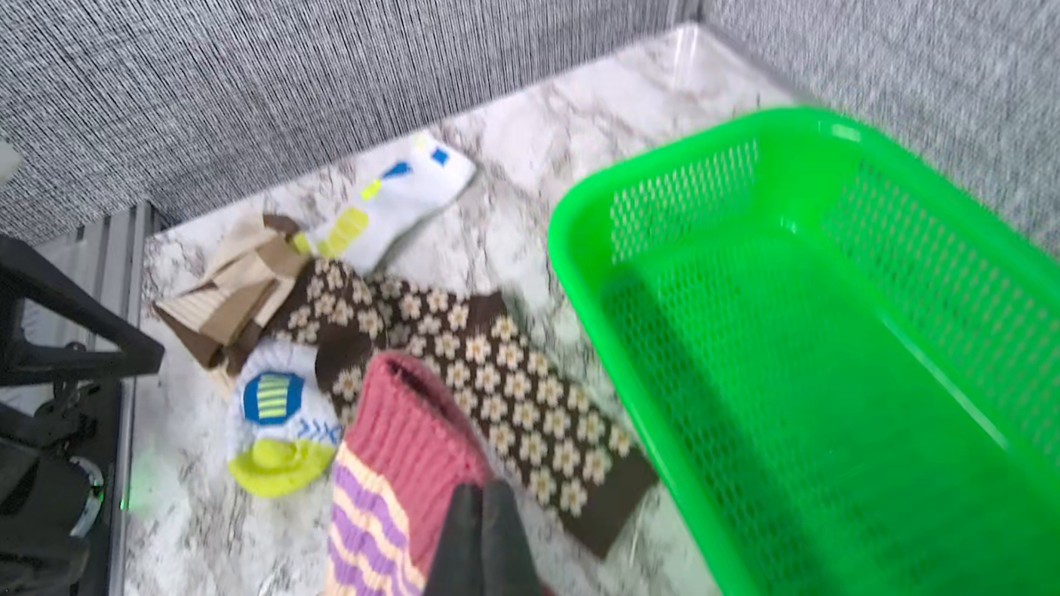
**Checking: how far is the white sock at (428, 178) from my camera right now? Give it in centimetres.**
54.9 cm

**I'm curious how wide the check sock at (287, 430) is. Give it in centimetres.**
8.5 cm

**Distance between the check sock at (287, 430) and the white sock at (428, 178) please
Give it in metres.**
0.267 m

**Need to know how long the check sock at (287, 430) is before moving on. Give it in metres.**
0.121 m

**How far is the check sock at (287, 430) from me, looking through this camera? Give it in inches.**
15.6 in

